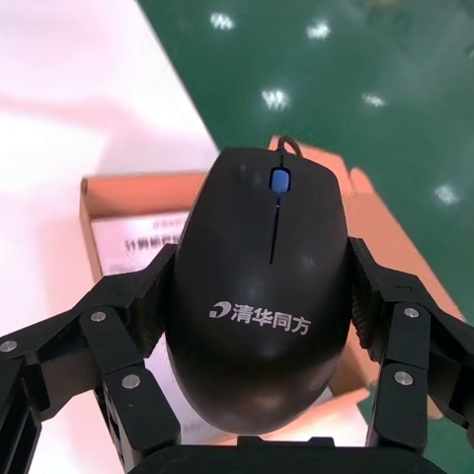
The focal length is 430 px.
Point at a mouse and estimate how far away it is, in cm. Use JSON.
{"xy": [269, 287], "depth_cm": 12.6}
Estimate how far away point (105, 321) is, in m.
0.110
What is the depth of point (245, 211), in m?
0.137
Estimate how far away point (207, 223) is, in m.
0.138
